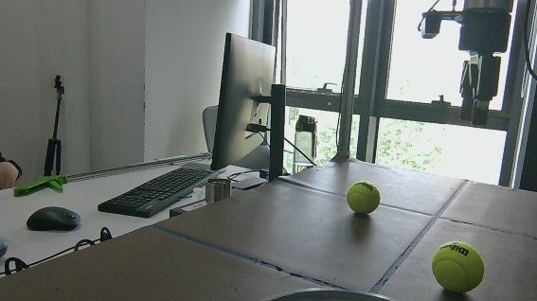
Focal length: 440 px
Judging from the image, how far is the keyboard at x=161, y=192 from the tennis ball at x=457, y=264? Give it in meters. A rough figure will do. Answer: Around 0.87 metres
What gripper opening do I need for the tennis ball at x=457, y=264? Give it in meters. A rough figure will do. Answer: Around 0.06 metres
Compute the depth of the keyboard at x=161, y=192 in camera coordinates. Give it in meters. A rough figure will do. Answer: Around 1.21 metres
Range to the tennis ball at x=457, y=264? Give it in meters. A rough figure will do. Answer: Around 0.57 metres
